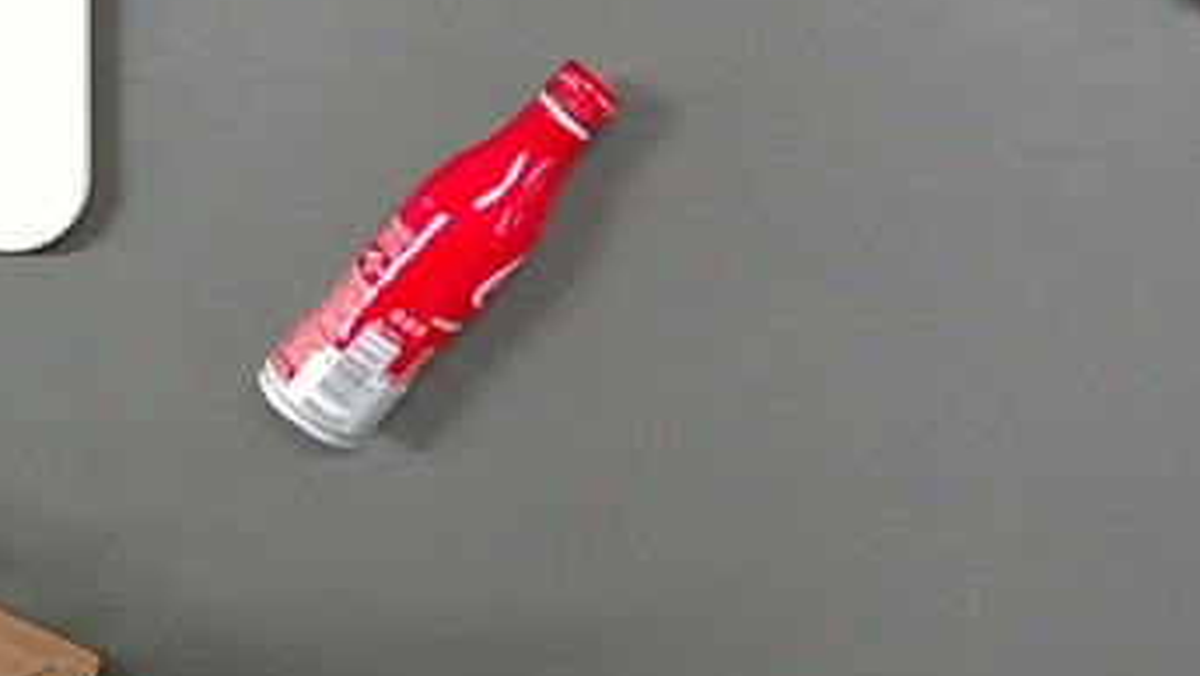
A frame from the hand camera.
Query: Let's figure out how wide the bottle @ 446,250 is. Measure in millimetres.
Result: 47
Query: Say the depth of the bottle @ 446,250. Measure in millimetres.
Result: 526
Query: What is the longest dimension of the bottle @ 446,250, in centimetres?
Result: 18.2
